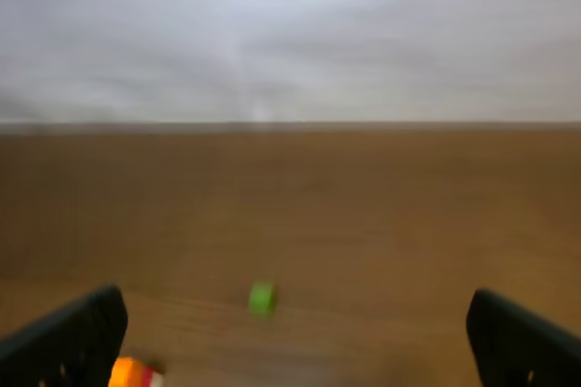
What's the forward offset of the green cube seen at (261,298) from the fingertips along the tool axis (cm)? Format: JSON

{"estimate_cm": 27.0}

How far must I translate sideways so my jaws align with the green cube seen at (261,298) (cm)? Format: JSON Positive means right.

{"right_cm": -4.8}

